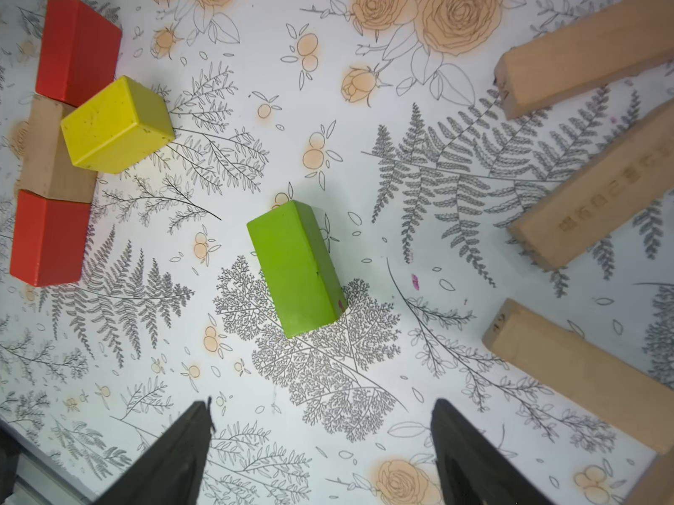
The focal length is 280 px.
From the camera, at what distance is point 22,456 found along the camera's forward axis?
23.3 centimetres

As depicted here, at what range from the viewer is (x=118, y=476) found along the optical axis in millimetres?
59

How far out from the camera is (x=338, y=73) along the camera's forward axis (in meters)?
0.163

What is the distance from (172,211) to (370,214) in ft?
0.452

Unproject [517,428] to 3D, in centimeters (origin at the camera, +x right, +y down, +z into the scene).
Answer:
(9.1, 8.4, 15.1)

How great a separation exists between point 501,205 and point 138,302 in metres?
0.243

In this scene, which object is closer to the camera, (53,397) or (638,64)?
(638,64)

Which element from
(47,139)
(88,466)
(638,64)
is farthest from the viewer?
(88,466)

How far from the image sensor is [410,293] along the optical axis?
0.523ft

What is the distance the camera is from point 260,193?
176 millimetres

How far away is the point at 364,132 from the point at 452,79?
0.049 metres

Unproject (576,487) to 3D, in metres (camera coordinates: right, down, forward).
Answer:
(0.117, 0.108, 0.147)

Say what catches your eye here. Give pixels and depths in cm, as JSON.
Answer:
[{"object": "green block", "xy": [296, 266], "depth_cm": 14.2}]

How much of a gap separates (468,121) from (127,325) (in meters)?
0.258

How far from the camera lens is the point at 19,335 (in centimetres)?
22.9

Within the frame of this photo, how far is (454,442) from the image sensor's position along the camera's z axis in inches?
3.22

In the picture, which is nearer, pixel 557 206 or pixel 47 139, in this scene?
pixel 557 206

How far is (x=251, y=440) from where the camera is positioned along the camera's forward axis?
0.184 m
